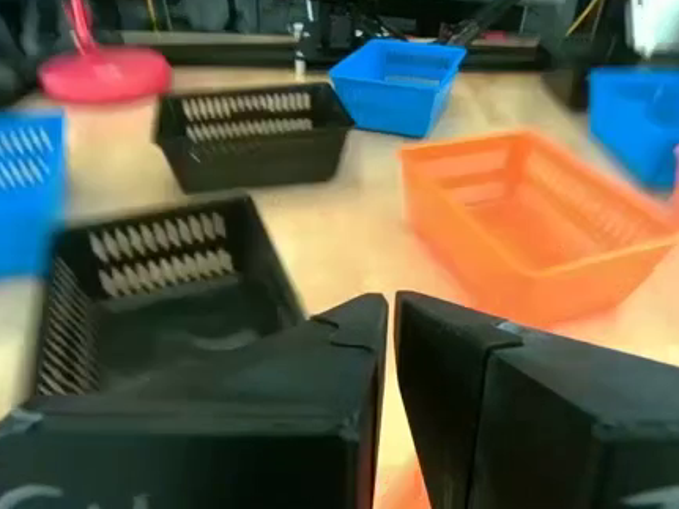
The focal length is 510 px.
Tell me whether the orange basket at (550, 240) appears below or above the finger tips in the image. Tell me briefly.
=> The orange basket at (550, 240) appears above the finger tips in the image.
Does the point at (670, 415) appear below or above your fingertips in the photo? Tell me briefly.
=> The point at (670, 415) appears below the fingertips in the photo.
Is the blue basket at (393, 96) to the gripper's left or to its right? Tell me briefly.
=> That's right.
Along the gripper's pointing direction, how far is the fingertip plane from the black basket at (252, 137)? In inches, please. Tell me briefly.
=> 11.9 inches from the fingertips.
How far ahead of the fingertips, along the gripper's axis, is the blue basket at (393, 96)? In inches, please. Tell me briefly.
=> About 16.3 inches along the axis.
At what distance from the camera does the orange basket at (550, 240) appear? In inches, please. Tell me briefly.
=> Around 14.7 inches.
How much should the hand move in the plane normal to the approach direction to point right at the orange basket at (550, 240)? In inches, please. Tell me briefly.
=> Move 5.6 inches right and 3.1 inches down.
